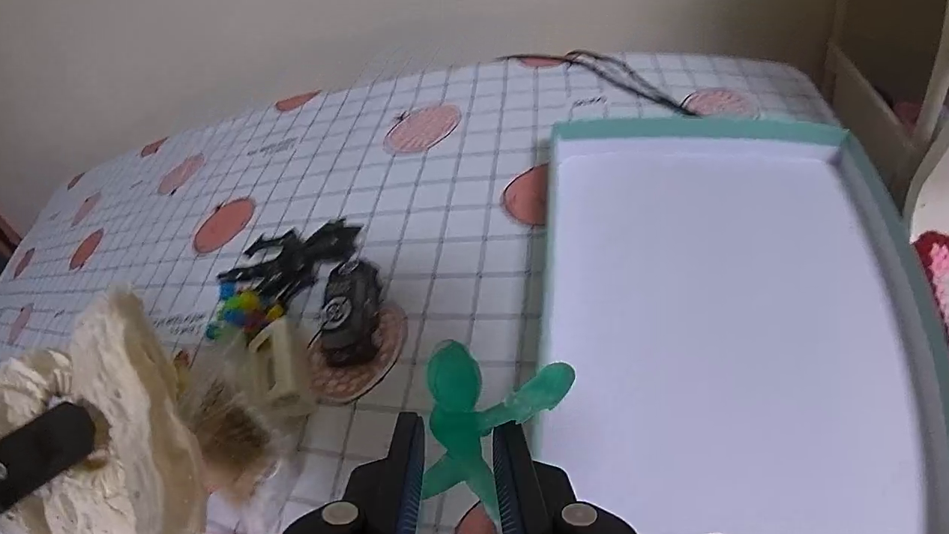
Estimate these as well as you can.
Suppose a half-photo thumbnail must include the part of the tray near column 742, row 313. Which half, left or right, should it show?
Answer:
Right
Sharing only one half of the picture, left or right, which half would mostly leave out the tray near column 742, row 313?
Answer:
Left
